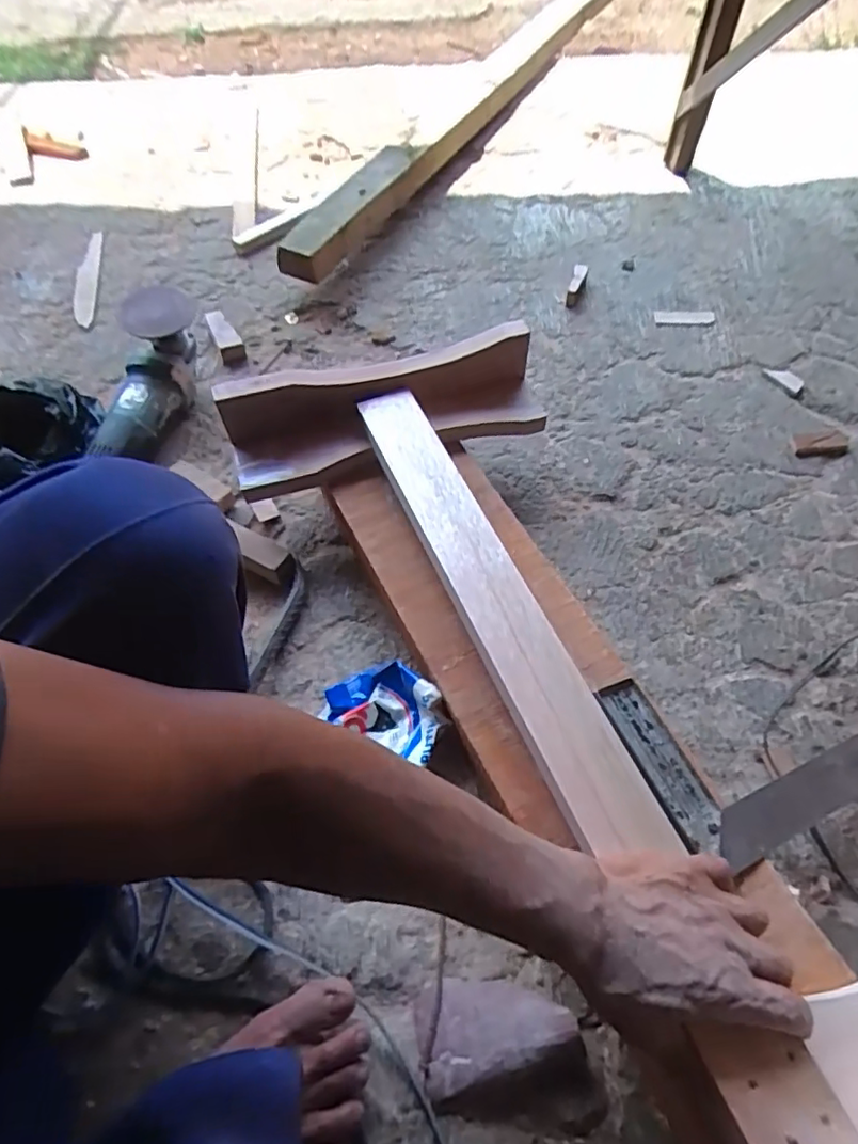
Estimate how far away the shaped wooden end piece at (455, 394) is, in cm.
66.1
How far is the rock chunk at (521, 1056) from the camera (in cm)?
45.4
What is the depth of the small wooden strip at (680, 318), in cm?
89.4
